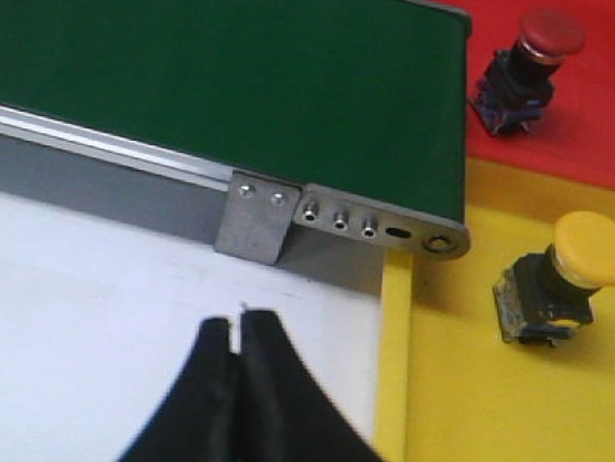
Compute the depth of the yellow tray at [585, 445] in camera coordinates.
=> ~35.8 centimetres
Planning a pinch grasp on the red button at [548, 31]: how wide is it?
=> ~3.5 centimetres
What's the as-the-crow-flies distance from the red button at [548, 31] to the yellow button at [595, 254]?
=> ~14.6 centimetres
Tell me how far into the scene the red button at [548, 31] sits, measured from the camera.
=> ~42.3 centimetres
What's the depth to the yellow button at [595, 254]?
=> ~33.5 centimetres
